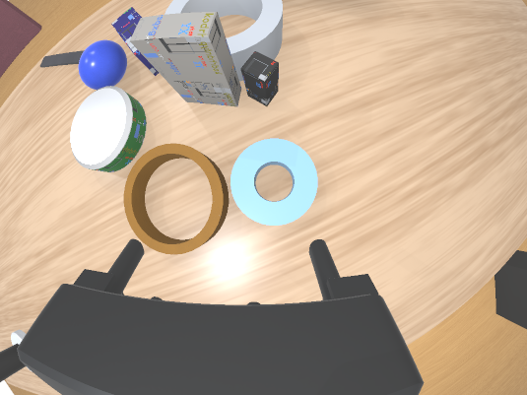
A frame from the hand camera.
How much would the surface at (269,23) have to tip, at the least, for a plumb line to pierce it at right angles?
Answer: Around 1 deg
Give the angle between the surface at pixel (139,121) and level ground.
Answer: Around 90 deg
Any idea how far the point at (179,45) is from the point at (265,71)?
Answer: Around 0.066 m
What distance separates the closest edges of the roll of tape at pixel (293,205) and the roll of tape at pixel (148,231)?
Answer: Around 0.006 m
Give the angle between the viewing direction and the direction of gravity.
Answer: Around 3 deg
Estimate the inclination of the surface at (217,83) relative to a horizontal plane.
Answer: Around 90 deg
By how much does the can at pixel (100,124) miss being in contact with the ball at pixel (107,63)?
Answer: Around 0.004 m
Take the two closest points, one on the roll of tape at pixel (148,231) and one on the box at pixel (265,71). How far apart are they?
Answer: Around 0.068 m
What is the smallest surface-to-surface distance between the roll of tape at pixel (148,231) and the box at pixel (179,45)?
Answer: Around 0.046 m
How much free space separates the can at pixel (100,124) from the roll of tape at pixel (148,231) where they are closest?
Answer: Around 0.016 m
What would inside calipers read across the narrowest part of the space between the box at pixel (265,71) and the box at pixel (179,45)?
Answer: Around 0.007 m
